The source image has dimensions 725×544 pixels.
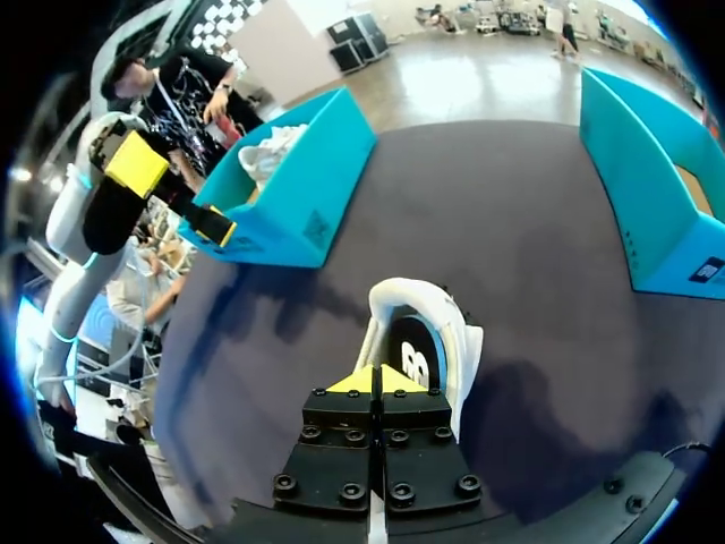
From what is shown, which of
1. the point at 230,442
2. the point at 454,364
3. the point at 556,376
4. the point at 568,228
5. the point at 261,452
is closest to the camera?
the point at 454,364

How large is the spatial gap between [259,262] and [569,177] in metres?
0.523

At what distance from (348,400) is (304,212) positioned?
258 millimetres

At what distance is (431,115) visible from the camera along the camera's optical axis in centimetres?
183.5

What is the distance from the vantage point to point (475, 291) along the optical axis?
0.774 feet

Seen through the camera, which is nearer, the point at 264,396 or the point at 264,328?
the point at 264,396

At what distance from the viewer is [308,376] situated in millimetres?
269

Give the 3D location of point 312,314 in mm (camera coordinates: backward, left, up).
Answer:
(-307, 89, -48)

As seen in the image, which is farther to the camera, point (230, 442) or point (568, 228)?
point (230, 442)

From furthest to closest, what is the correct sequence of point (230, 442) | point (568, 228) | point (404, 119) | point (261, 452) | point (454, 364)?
point (404, 119) → point (230, 442) → point (261, 452) → point (568, 228) → point (454, 364)

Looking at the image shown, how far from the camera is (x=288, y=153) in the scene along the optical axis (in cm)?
24.6

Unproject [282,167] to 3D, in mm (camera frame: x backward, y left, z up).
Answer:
(-241, 112, 130)

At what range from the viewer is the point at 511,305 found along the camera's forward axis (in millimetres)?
214

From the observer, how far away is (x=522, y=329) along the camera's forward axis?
19.9cm

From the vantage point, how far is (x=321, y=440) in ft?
0.205

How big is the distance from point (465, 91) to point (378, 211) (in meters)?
2.645

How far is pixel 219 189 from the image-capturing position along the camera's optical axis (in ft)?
1.524

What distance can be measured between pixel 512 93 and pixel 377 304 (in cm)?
278.9

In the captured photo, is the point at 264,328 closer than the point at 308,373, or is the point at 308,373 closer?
the point at 308,373

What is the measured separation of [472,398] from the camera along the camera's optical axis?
0.630 feet

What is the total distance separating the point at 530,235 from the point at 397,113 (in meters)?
2.470

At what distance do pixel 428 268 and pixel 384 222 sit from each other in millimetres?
99

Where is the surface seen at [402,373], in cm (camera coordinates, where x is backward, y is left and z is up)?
(-16.4, -1.8, -6.9)
